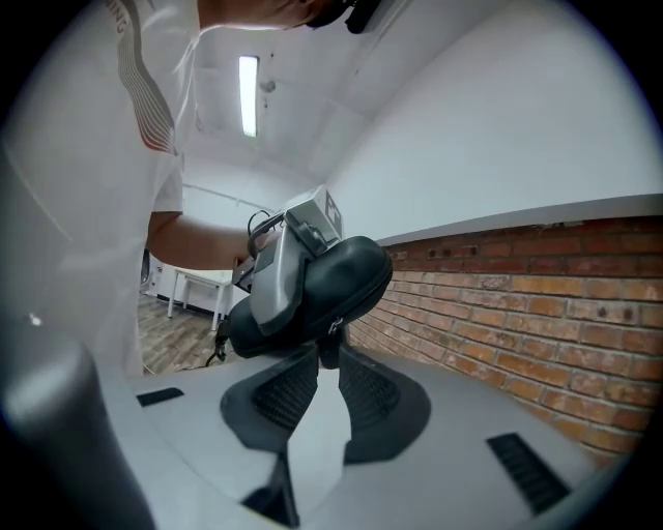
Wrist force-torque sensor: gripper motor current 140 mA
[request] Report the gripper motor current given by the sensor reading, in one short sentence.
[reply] The gripper motor current is 140 mA.
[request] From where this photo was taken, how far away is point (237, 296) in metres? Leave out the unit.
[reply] 2.42
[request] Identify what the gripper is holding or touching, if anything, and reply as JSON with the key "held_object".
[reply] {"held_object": "rounded black case"}
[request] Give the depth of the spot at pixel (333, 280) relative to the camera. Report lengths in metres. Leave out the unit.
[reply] 0.10
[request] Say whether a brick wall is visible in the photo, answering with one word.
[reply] Yes
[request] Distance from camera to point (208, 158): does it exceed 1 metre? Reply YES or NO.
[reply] YES
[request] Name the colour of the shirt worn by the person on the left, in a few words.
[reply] Mostly white
